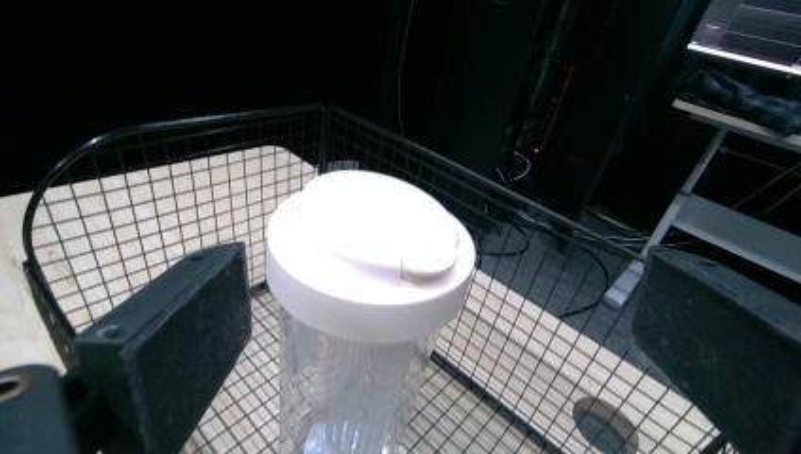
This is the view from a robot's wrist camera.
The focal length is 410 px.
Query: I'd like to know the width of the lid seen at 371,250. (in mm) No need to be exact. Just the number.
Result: 76
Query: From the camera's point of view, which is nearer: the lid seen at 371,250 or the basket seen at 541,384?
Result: lid
